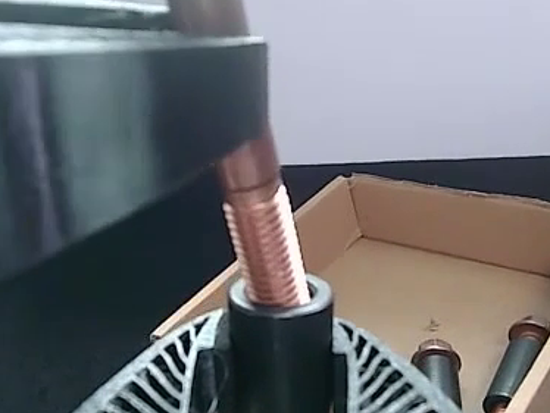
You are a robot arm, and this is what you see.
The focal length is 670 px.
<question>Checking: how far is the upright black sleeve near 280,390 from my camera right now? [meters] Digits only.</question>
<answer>0.119</answer>
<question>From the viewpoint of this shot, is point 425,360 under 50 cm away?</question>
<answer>yes</answer>
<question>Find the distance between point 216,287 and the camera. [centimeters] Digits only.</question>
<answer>31.3</answer>
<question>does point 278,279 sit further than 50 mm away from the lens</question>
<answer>yes</answer>
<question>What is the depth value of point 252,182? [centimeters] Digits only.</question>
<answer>11.0</answer>
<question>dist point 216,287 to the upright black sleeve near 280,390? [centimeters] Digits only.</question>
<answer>19.6</answer>
